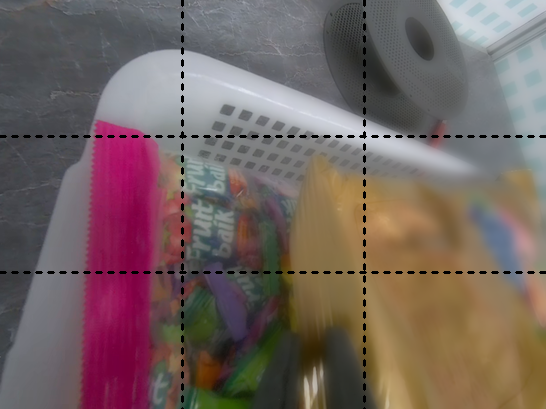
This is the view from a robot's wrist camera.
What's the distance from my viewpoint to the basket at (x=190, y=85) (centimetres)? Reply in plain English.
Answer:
The basket at (x=190, y=85) lies at roughly 14.3 centimeters from the camera.
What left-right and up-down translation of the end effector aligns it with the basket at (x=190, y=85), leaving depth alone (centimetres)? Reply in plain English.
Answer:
Lining up the fingers on the basket at (x=190, y=85) means moving them 5.6 centimeters left and 6.1 centimeters up.
